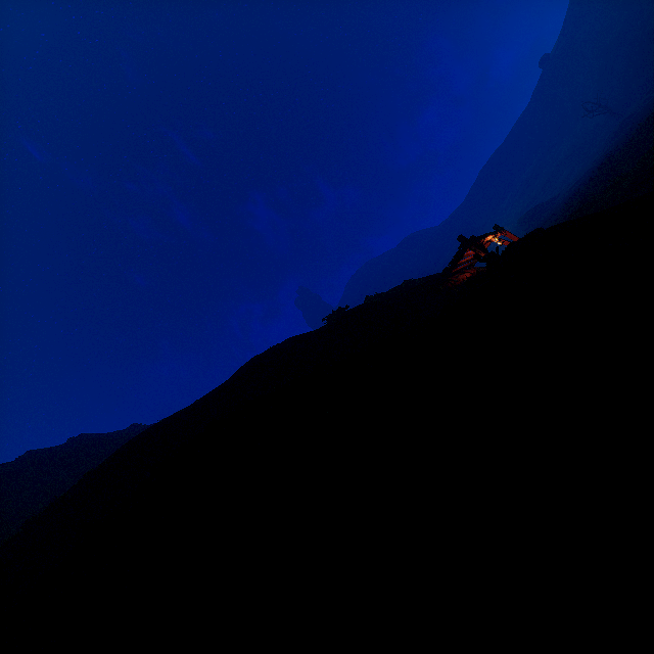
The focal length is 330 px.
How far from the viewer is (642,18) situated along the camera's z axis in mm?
49000

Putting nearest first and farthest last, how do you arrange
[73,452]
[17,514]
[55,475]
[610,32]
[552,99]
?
[17,514]
[55,475]
[73,452]
[610,32]
[552,99]

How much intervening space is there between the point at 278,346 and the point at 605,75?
259ft

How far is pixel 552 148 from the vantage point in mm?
76562

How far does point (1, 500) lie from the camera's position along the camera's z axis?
2214cm

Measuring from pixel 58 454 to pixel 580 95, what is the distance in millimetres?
101354

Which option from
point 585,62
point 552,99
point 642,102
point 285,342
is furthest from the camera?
point 552,99

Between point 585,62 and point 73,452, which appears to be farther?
point 585,62

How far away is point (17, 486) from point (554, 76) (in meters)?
114

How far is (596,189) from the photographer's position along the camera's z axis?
25.5 meters

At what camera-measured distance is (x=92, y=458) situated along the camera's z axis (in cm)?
2688

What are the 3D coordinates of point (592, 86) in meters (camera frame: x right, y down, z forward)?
(49.24, -44.69, 60.72)

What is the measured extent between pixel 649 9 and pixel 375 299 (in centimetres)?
6871

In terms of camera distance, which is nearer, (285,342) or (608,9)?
(285,342)

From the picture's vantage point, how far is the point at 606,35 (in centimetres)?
5728

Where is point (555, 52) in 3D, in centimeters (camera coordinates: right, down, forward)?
(5230, -6282, 7488)

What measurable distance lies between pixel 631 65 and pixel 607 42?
12.3 metres

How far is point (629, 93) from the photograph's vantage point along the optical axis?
49906 mm

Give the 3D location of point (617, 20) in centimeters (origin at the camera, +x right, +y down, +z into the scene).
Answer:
(4876, -5133, 5484)

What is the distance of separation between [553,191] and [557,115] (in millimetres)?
30121

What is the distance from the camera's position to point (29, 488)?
75.9ft

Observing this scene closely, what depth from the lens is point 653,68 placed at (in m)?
44.8
